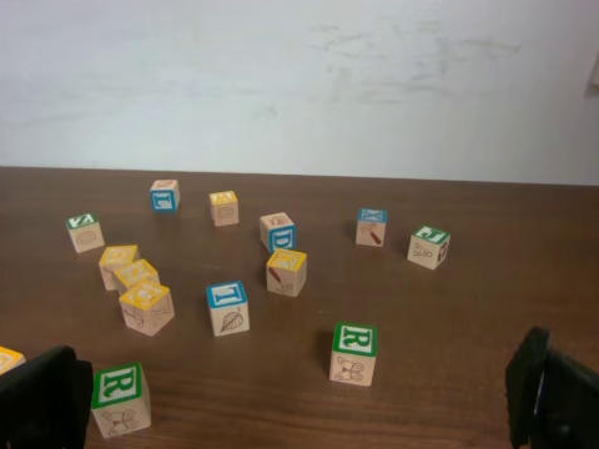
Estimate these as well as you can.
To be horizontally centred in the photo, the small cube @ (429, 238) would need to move left.
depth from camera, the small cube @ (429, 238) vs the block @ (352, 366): farther
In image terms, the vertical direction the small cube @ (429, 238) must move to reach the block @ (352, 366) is down.
